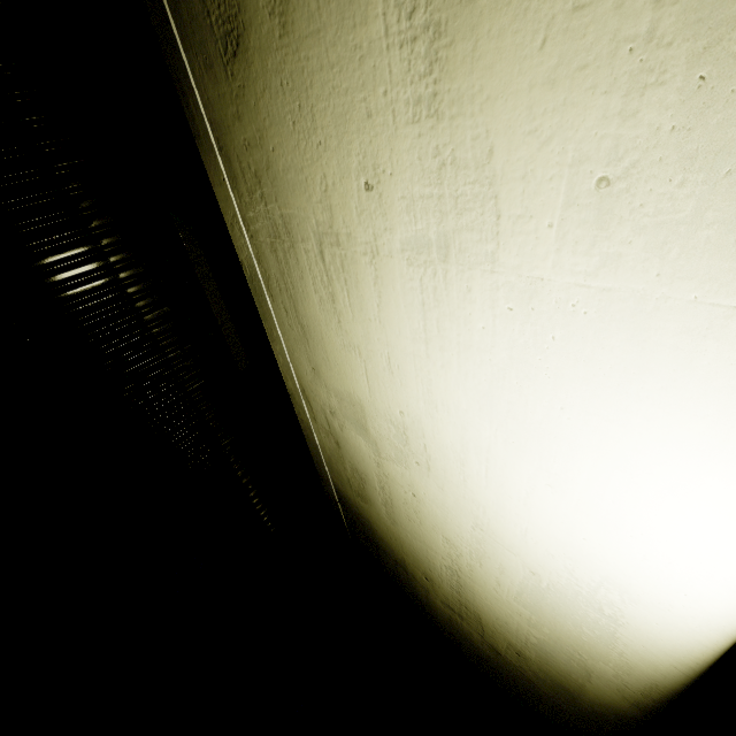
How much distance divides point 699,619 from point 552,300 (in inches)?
67.6

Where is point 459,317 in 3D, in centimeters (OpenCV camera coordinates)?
(45, -25, 183)

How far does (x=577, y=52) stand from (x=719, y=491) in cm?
158

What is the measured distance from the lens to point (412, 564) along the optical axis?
4.13m

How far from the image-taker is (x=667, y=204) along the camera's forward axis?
107cm

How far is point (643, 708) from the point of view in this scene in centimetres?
245

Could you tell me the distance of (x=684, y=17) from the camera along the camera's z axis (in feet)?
2.88

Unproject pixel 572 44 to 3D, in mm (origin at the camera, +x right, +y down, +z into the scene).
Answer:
(575, -912, 1037)

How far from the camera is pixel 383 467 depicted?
3.35m

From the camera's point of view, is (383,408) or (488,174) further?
(383,408)

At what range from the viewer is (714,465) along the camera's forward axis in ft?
4.42

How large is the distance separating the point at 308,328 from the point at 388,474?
1.50 m

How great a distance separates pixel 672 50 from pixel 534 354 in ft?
3.38

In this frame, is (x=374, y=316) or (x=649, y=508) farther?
(x=374, y=316)

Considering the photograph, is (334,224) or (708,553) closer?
(708,553)

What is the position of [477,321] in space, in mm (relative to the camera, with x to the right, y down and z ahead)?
(526, -223, 1764)

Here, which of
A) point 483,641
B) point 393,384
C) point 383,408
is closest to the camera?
point 393,384

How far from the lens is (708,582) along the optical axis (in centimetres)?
162

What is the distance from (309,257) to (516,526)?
87.7 inches

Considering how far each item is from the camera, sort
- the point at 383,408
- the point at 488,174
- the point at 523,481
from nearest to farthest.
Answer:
the point at 488,174, the point at 523,481, the point at 383,408

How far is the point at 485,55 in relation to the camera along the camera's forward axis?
119cm

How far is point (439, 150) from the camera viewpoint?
1.46 metres

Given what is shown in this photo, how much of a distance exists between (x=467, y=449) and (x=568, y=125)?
5.71 feet
